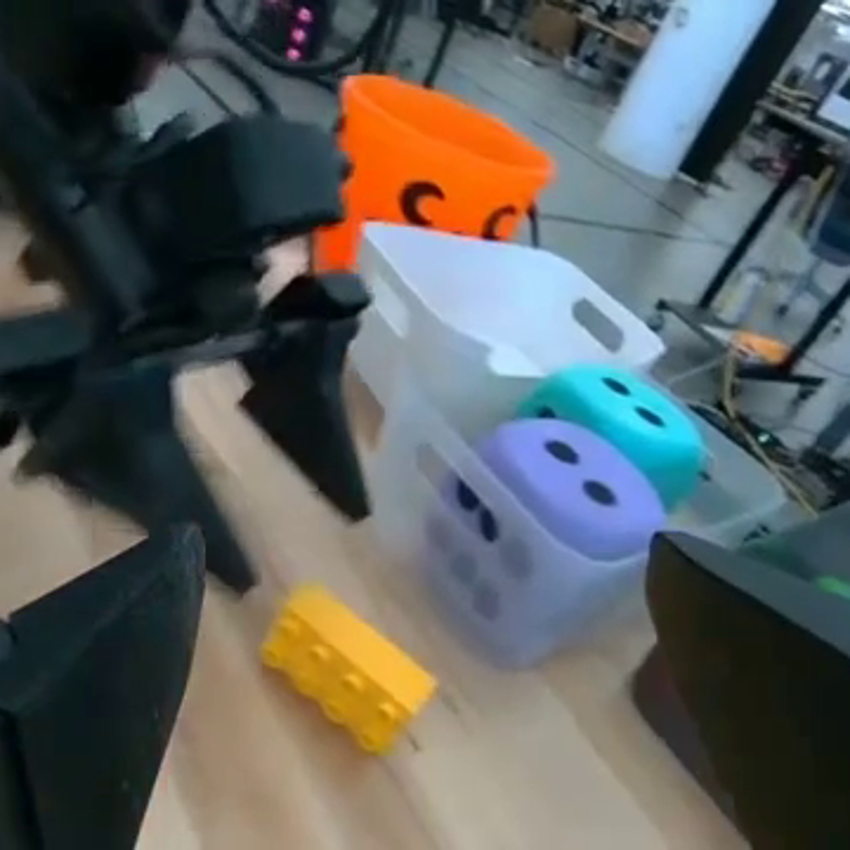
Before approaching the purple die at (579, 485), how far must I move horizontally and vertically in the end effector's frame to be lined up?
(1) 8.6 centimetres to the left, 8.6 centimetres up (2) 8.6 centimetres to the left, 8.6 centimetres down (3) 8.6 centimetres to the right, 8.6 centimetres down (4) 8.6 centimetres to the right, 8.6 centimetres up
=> (3)
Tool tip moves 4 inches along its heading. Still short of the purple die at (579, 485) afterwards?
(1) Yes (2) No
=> (1)
